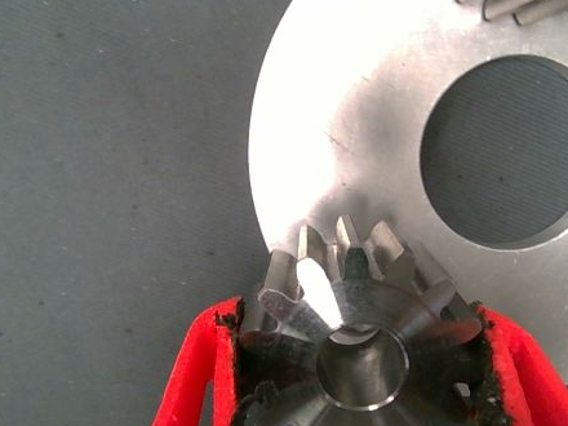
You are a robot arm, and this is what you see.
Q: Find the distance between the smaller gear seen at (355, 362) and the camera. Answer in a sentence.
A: It's 3.5 in away.
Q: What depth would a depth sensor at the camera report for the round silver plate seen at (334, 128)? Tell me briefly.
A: 5.2 in.
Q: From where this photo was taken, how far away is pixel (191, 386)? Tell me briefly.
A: Estimated at 3.2 in.
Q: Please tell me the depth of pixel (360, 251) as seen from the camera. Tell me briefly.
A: Depth: 3.5 in.
